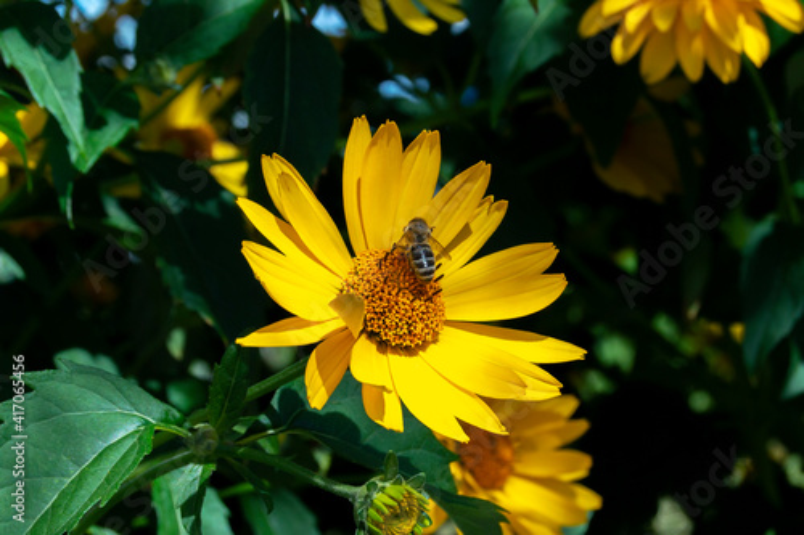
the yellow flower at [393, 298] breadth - 6.8 centimetres
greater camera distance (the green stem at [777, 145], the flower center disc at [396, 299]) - the green stem
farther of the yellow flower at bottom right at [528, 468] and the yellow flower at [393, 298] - the yellow flower at bottom right
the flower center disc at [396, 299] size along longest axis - 2.2 centimetres
